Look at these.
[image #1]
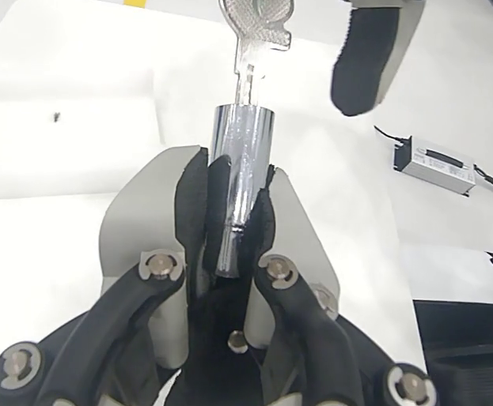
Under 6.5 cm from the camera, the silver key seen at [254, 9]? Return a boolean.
false

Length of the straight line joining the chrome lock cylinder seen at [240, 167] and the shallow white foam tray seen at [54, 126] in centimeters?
41.4 cm

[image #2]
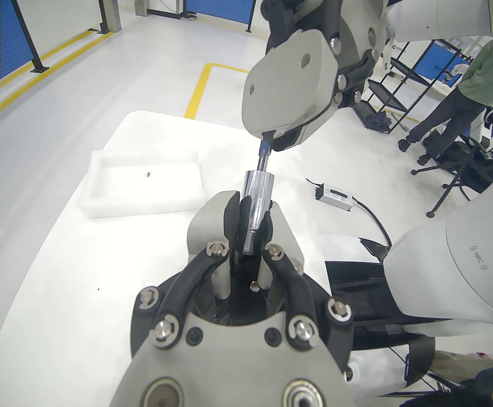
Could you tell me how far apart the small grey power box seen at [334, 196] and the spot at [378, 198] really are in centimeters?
55.6 cm

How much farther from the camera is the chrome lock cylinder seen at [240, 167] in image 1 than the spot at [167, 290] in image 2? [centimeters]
3.4 cm

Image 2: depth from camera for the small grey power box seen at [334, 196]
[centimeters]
138.8 cm

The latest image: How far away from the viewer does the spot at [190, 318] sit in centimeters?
6.3 cm

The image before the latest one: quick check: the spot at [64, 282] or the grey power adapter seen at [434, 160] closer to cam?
the spot at [64, 282]

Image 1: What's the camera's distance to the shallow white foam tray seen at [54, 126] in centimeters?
43.9 cm

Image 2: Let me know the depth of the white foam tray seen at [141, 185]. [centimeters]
43.5 cm

